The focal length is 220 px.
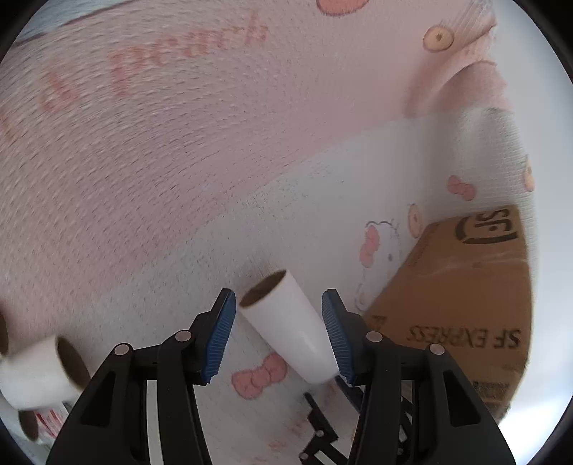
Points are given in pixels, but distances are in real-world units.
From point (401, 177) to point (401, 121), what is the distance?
0.324 feet

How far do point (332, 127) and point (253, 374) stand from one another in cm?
26.6

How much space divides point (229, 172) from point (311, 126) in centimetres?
10.1

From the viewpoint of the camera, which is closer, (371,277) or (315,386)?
(315,386)

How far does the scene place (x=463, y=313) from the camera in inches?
6.20

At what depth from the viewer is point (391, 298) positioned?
0.248 m

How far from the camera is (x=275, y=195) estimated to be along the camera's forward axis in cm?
19.8

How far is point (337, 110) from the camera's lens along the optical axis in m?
0.210

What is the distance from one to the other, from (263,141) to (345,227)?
0.128 meters

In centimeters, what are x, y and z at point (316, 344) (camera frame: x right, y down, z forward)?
(2.6, 8.5, 16.0)

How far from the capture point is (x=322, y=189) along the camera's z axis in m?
0.227

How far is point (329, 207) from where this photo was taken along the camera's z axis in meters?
0.230

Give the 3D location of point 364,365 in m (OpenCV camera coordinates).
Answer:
(0.028, 0.043, 0.063)

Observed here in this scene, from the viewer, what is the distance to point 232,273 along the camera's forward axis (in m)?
0.172

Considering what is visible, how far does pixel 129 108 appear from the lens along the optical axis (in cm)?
8.7

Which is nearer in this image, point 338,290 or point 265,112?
point 265,112

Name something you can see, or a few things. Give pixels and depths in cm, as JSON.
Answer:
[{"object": "white paper roll", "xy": [287, 322], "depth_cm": 15.2}]

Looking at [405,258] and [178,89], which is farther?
[405,258]
